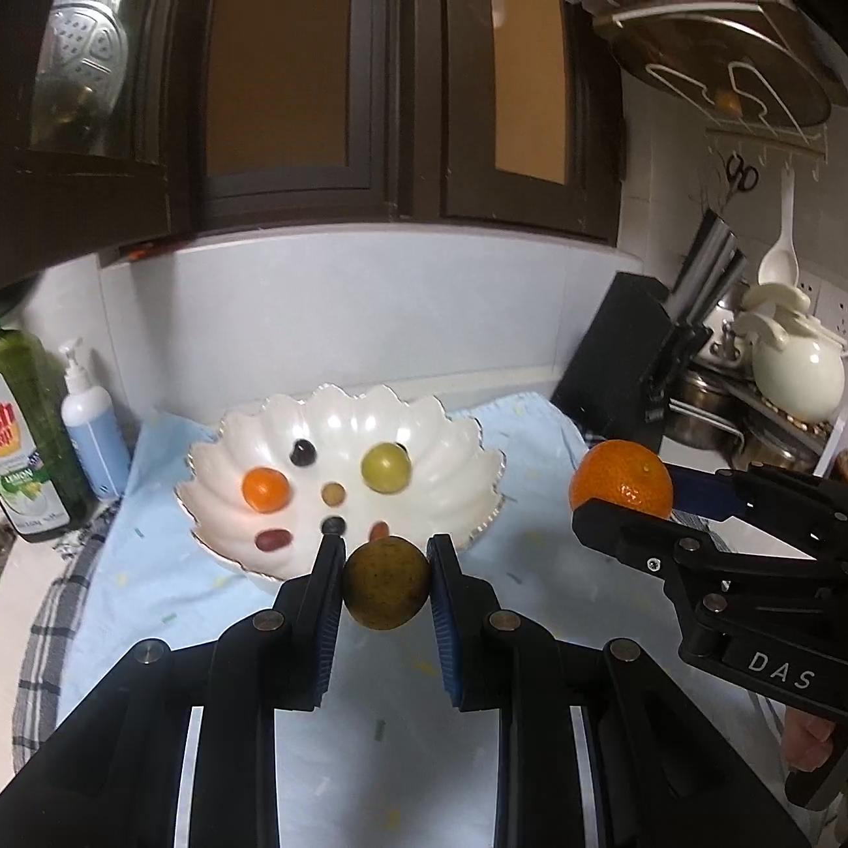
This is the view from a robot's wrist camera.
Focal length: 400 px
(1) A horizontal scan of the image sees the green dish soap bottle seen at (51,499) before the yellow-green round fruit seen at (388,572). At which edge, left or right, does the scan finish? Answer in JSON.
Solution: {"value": "right"}
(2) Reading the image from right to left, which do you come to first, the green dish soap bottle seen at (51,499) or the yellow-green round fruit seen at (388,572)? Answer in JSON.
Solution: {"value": "the yellow-green round fruit"}
